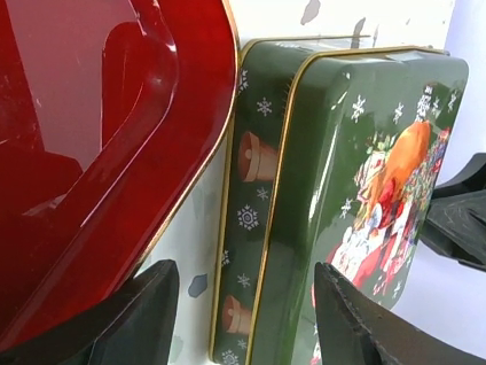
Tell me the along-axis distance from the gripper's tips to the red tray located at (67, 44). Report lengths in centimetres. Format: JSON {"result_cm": 1.7}
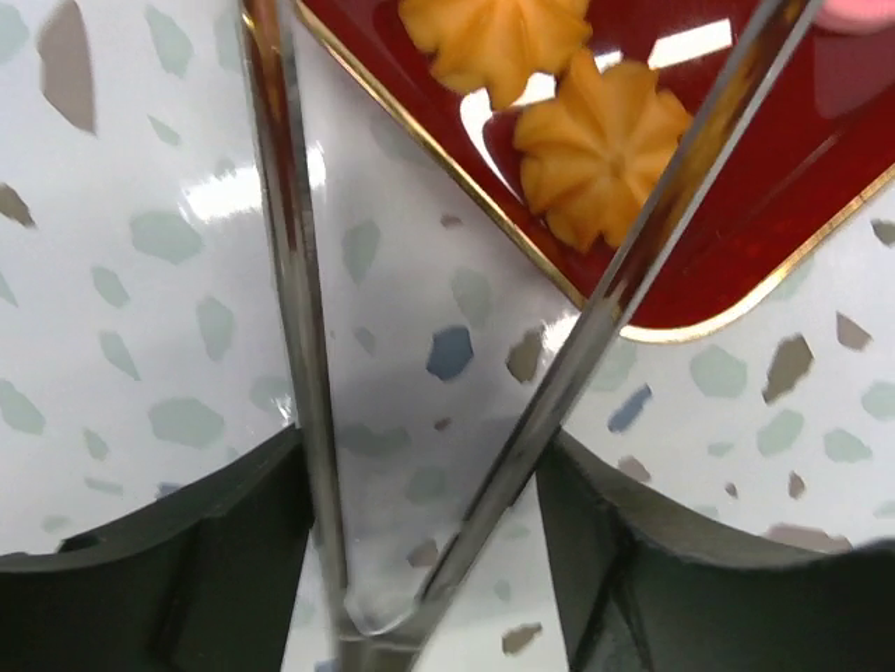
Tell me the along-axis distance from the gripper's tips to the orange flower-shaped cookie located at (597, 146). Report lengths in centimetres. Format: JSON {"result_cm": 3.2}
